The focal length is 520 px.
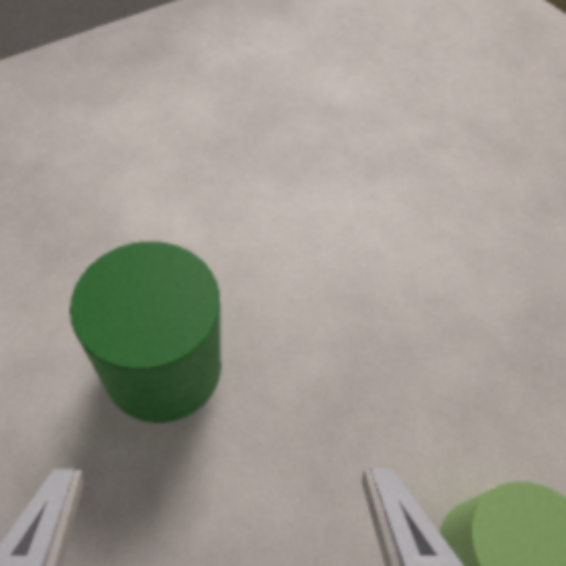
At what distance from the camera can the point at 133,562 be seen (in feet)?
0.55

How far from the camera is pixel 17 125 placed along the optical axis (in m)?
0.28

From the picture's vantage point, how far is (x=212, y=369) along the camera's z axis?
18.4cm

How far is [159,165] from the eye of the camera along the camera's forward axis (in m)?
0.27

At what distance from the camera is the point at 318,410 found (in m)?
0.20

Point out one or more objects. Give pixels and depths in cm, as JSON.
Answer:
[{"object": "cylinder", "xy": [151, 328], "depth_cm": 15.8}]

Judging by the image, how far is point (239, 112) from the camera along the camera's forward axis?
295 mm

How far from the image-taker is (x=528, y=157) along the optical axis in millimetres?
293

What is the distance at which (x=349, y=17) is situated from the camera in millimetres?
351
